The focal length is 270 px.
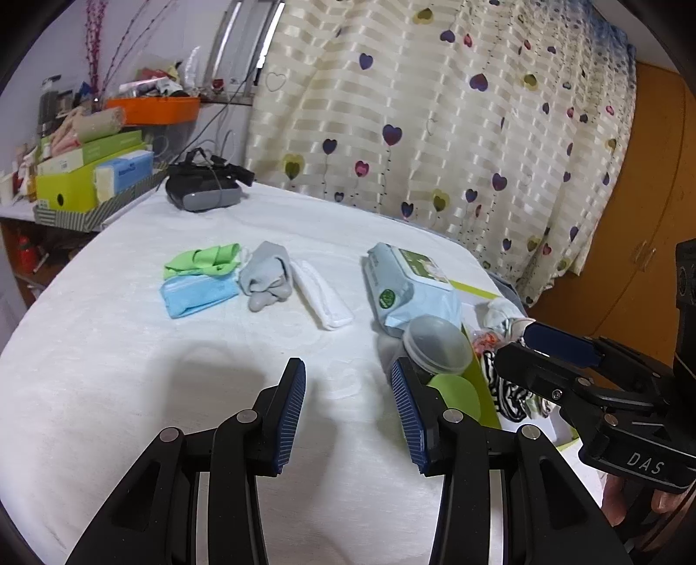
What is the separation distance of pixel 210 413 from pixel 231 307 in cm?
12.3

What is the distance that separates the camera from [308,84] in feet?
1.70

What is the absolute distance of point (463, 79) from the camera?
0.54 m

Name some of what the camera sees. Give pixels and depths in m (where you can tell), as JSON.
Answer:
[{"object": "green cloth", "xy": [202, 260], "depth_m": 0.246}, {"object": "light blue cloth", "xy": [198, 295], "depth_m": 0.238}, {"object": "white folded cloth", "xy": [321, 297], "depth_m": 0.287}, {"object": "clear round tub", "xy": [436, 349]}, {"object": "black headset", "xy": [202, 189], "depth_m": 0.380}]

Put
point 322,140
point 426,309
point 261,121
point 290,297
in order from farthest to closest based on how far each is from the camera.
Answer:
point 322,140 > point 261,121 > point 290,297 > point 426,309

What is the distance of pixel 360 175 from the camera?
733 mm

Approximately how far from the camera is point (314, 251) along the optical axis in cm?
40.2

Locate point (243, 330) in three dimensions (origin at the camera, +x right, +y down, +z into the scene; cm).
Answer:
(-10.2, 3.5, 24.9)

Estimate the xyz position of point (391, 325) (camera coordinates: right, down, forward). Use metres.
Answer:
(0.046, 0.031, 0.278)

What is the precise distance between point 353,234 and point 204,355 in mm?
355

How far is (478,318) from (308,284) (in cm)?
27.5

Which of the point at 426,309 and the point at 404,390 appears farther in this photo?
the point at 426,309

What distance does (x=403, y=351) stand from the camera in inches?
9.24

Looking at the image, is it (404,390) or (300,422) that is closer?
(404,390)

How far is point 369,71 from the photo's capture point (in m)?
0.53

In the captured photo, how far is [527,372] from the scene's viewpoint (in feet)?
0.34

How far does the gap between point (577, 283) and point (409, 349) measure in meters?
1.08

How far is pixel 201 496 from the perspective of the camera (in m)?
0.12
